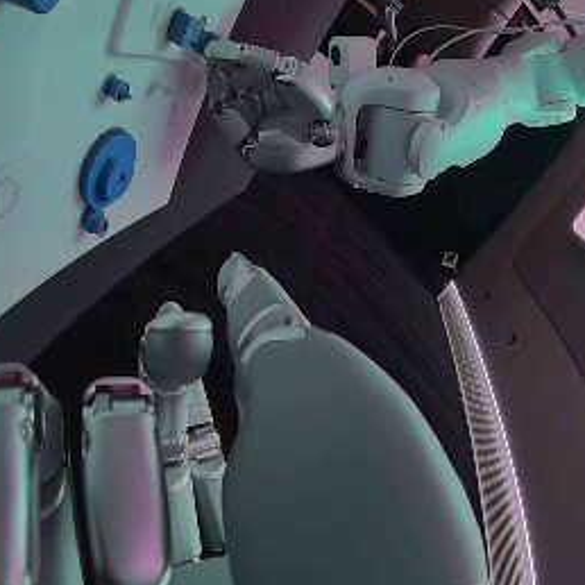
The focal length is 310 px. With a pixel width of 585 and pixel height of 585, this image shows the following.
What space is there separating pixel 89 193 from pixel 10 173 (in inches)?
3.10

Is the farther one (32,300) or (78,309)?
(78,309)

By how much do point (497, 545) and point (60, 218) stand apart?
187.2cm

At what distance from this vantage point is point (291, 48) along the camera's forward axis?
0.509m

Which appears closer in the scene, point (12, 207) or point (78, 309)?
point (12, 207)

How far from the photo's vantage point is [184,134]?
0.348 metres

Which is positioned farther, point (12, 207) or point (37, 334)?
point (37, 334)

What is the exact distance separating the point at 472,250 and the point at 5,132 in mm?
3430

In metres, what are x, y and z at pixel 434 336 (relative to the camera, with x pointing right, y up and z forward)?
(1.118, -0.238, 2.290)

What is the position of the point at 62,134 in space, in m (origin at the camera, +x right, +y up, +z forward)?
(-0.152, 0.097, 0.168)

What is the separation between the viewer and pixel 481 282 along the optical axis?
8.753ft

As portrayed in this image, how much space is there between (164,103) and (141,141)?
0.037m

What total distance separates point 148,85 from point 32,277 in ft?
0.540

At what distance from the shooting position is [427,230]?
280.9 cm

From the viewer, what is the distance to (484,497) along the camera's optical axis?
1.391 m

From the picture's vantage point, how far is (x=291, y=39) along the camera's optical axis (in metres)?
0.481

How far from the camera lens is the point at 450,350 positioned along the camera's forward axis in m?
2.465

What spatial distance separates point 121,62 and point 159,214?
0.259 m

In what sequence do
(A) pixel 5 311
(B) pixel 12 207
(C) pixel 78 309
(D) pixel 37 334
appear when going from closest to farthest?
1. (B) pixel 12 207
2. (A) pixel 5 311
3. (D) pixel 37 334
4. (C) pixel 78 309

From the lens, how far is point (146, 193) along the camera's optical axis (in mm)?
336

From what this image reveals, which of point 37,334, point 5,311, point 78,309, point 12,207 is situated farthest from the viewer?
point 78,309

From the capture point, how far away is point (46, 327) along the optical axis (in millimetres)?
267

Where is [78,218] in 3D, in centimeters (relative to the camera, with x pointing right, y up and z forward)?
(-18.6, 6.2, 23.1)
